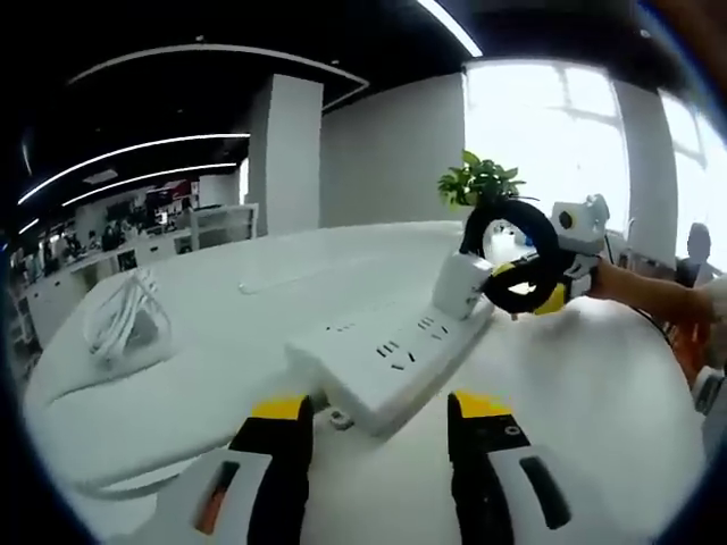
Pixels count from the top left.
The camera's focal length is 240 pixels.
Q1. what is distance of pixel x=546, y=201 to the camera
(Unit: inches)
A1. Somewhere near 68.3 in.

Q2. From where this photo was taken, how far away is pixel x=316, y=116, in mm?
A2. Approximately 2445 mm.

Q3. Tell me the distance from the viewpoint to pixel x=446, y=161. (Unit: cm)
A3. 220.4 cm, roughly.

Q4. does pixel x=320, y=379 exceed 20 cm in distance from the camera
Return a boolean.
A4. False

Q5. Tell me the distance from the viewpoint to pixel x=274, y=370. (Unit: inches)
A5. 6.4 in, roughly.

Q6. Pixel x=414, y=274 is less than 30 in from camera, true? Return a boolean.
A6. True

